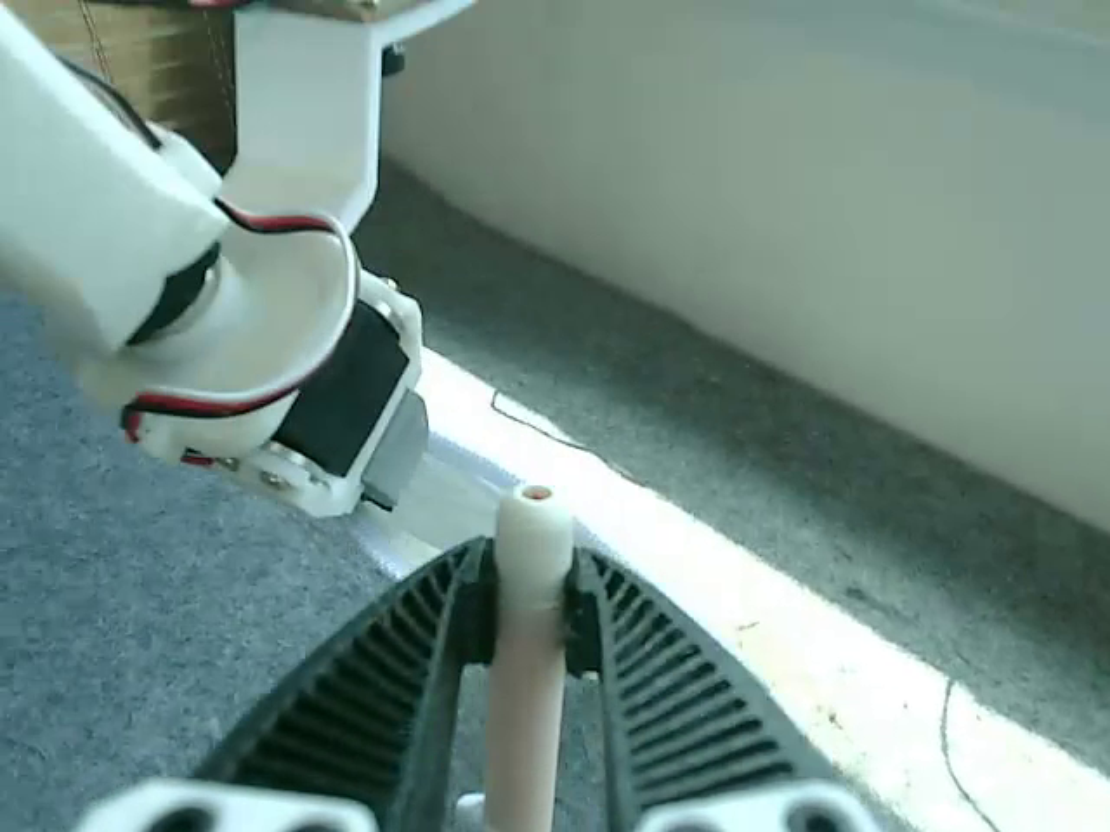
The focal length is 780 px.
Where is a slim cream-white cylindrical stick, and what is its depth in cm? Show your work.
Position in the image: (531, 522)
Edge pixels: (492, 657), (564, 660)
Size in pixels = √((564 − 492)² + (660 − 657)²) = 72 px
True size ≈ 1.1 cm
Distance = focal length × true size ÷ size in pixels = 780 × 1.1 ÷ 72 = 11.9 cm
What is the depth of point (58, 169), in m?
0.099
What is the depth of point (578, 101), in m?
0.549
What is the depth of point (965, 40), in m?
0.366
